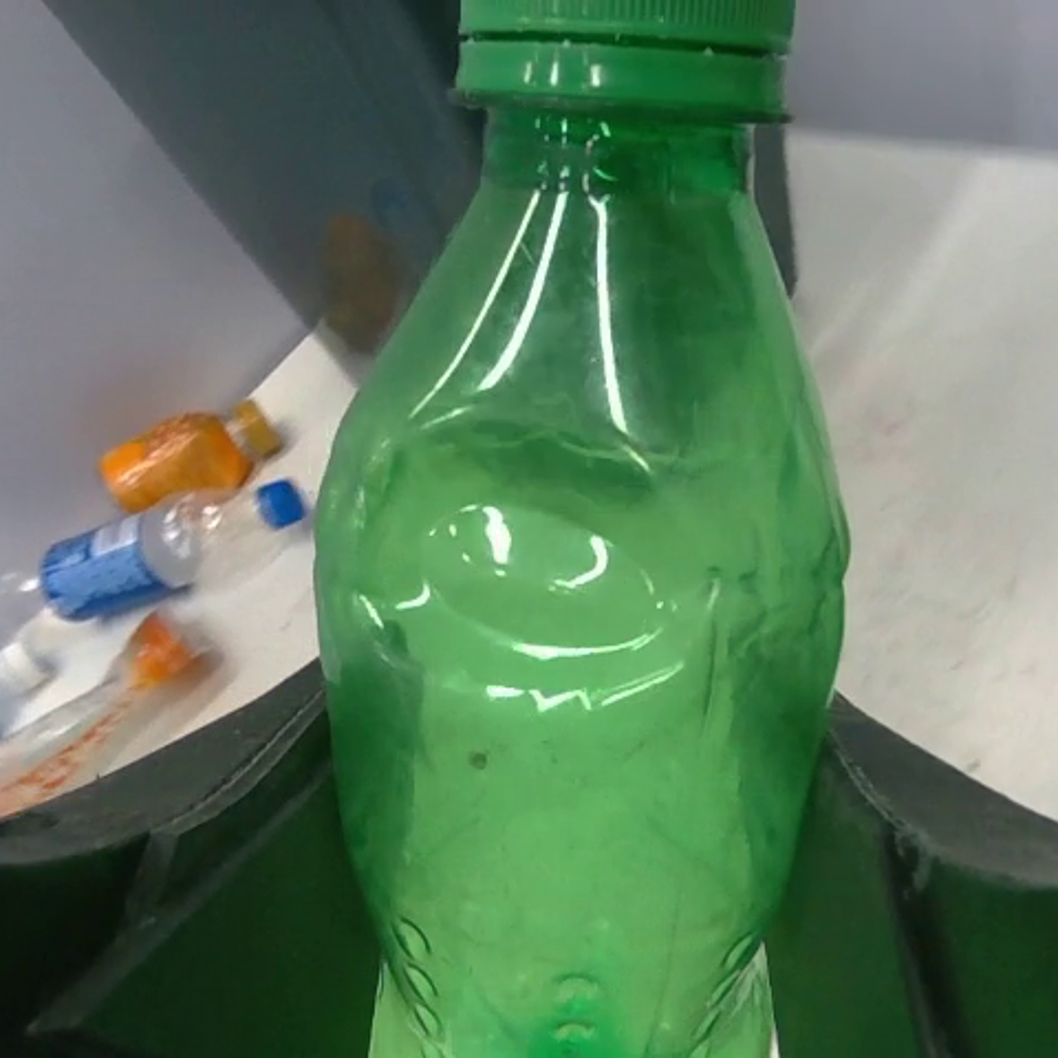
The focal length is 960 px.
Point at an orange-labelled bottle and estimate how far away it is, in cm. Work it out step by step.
Pixel: (199, 452)
Edge pixels: (104, 476), (278, 435)
Apparent span = sqrt((278 - 104)^2 + (476 - 435)^2) = 179 px
Physical span ≈ 11.8 cm
Distance = focal length * physical span / apparent span = 960 * 11.8 / 179 = 63.3 cm
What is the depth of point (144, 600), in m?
0.63
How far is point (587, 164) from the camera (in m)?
0.08
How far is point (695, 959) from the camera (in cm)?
9.3
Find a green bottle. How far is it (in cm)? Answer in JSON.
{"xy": [587, 549], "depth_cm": 8.0}
